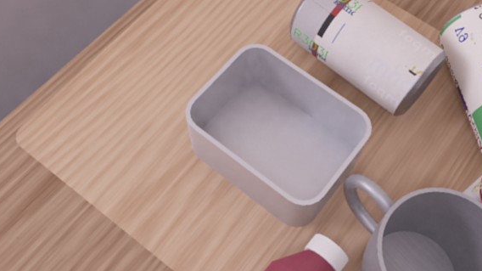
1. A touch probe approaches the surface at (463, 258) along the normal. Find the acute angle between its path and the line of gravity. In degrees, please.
84
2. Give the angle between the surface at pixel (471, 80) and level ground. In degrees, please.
68
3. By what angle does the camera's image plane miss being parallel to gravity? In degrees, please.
65
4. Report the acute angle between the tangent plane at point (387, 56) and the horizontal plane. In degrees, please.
30
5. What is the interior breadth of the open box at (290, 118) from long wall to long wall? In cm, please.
8.5
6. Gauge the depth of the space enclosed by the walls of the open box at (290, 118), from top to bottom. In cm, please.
5.4
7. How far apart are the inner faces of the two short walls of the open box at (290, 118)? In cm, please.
11.7
